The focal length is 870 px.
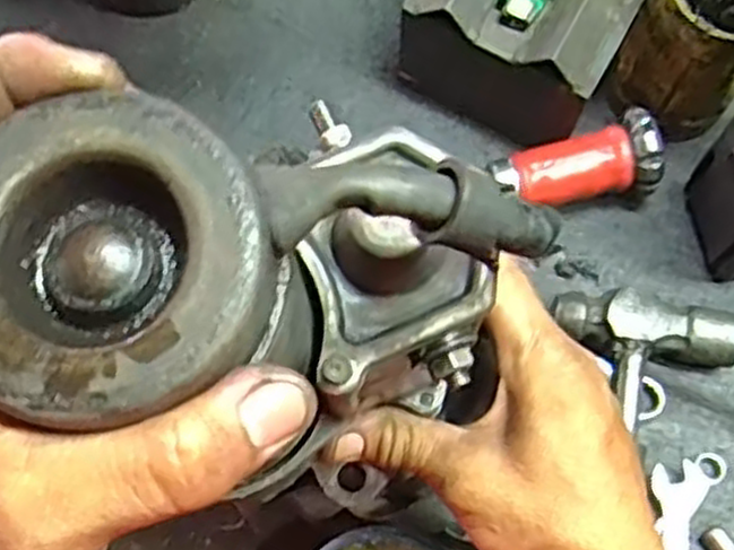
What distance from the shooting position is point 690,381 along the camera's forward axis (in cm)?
52.6

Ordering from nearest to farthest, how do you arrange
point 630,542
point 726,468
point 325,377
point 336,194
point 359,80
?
point 336,194, point 325,377, point 630,542, point 726,468, point 359,80

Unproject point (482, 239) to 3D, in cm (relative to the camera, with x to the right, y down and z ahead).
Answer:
(2.6, -0.7, 20.5)

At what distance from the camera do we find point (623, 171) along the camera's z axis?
53.0cm

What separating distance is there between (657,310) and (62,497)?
1.331ft

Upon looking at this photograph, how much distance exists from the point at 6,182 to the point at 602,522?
0.22 meters

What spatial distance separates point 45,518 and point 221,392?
4.4 cm

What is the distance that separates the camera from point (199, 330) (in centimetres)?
17.8

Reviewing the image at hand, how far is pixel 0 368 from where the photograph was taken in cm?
17.8

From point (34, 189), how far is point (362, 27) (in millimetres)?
448

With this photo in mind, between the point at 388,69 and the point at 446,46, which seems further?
the point at 388,69

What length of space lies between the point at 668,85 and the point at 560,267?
11.9 cm

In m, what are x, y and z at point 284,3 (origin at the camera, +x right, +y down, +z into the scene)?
(-0.057, -0.180, 0.617)

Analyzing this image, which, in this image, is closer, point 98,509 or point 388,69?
point 98,509

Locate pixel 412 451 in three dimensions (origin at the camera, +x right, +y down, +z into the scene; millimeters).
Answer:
(17, 68, 327)

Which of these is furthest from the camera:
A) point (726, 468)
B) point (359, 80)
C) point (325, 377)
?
point (359, 80)

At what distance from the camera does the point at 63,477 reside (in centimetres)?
17.2

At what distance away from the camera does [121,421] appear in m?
0.17

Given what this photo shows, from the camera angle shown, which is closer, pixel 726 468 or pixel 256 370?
pixel 256 370

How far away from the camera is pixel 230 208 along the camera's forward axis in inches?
7.37

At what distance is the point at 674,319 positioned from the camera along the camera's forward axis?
0.50m

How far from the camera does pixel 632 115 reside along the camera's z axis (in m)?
0.53

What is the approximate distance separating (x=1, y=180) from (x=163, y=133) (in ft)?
0.12
